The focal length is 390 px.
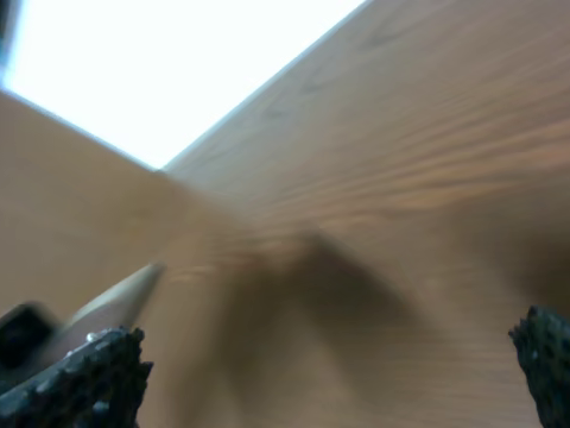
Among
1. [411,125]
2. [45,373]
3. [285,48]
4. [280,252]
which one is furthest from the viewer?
[285,48]

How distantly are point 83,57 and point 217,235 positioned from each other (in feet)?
1.481

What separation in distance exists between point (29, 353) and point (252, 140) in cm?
39.2

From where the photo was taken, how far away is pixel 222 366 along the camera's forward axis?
1.183 ft

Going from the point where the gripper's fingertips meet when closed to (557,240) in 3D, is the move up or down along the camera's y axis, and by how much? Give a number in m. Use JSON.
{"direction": "up", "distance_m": 0.021}

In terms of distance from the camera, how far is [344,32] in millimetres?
505

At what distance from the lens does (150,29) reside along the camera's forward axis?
2.015ft

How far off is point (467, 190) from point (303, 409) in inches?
7.15

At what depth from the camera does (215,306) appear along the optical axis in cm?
42.6

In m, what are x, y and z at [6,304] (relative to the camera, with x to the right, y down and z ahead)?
(-0.515, 0.169, 0.755)

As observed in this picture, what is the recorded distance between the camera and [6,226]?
784 mm

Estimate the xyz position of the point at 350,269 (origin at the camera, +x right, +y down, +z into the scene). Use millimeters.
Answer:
(50, 42, 289)

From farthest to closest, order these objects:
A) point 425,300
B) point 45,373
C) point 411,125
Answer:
point 411,125 > point 425,300 > point 45,373

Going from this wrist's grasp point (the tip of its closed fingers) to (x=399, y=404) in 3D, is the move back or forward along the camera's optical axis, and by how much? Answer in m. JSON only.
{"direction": "forward", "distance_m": 0.113}

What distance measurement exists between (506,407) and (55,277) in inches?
33.92

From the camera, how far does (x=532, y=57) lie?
0.245 m

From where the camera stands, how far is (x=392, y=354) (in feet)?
0.743

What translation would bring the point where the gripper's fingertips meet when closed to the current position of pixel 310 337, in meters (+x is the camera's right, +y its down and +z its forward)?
(0.012, 0.058, 0.194)

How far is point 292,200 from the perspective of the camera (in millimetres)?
405

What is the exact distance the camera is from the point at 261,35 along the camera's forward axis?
0.567m

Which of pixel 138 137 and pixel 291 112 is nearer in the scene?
pixel 291 112

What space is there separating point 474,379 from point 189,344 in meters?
0.323

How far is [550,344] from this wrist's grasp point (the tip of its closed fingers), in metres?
0.052

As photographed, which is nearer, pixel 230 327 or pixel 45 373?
pixel 45 373

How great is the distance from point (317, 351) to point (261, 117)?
1.350 ft

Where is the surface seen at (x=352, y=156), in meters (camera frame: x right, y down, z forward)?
(0.064, -0.054, 0.358)

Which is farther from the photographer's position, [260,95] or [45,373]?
[260,95]
